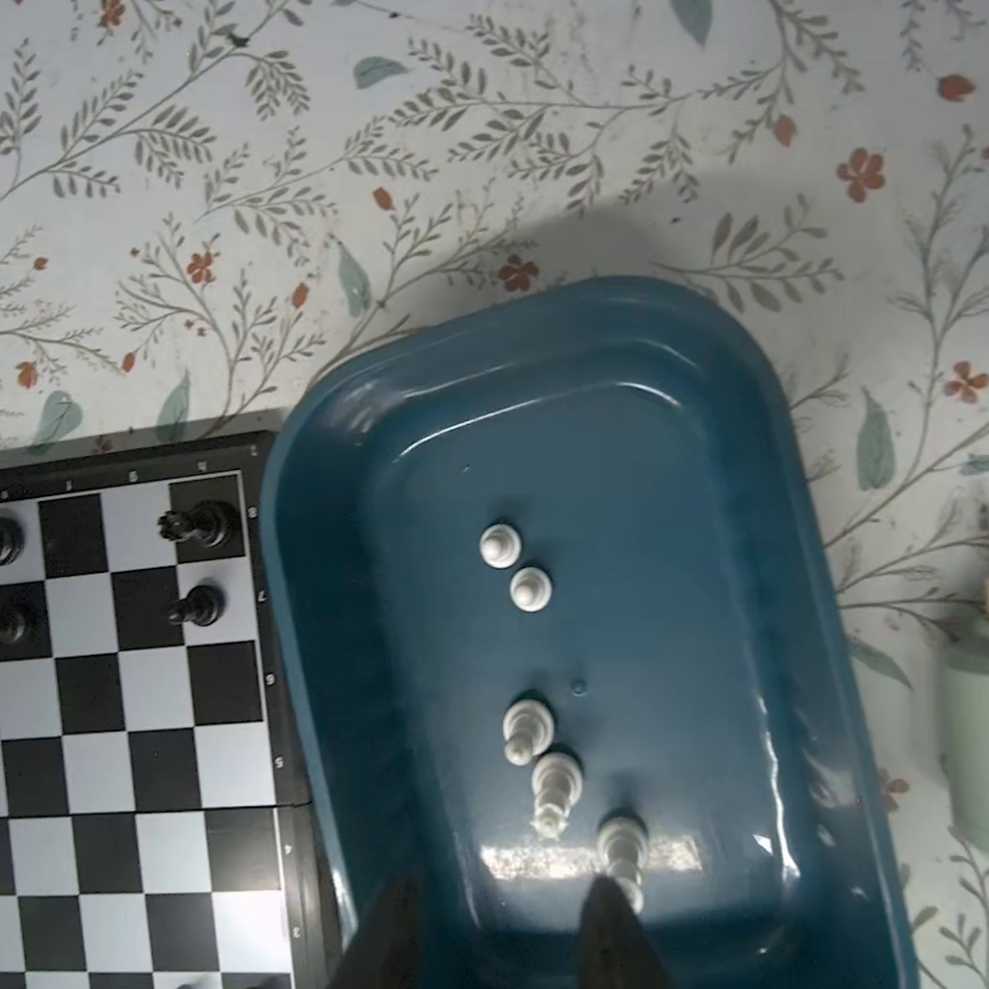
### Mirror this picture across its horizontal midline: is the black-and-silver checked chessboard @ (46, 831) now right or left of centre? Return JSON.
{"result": "left"}

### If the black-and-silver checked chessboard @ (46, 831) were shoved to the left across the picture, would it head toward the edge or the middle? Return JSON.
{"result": "the edge"}

